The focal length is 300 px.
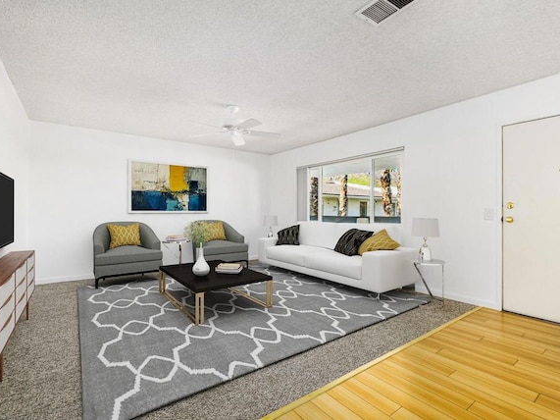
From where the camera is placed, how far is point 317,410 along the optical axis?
1.67m

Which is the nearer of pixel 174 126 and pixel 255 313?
pixel 255 313

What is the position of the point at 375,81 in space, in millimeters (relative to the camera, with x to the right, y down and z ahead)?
(1000, -1344, 3158)

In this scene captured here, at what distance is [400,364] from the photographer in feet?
7.12

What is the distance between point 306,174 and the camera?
6.42 metres

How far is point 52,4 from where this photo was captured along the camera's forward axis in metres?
2.03

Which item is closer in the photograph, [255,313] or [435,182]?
[255,313]

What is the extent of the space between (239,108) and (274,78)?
1.01m

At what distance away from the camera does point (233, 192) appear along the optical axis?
21.7 ft

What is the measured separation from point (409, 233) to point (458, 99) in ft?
6.02

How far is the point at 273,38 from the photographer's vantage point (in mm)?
2370

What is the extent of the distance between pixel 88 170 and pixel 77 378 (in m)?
3.92

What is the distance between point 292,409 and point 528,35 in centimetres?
312

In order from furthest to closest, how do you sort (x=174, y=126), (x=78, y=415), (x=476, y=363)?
1. (x=174, y=126)
2. (x=476, y=363)
3. (x=78, y=415)

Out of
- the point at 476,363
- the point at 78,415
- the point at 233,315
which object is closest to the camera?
the point at 78,415

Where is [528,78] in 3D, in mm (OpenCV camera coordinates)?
(2549, -1345, 3059)

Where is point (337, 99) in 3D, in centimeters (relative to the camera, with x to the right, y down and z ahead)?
(71, -134, 367)

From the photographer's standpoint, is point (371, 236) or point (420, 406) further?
point (371, 236)

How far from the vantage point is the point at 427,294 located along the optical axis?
3.98 meters

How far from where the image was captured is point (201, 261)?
3.43 metres

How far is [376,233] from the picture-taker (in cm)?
436

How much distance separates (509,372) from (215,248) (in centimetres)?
415

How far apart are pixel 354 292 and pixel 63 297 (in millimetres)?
3704
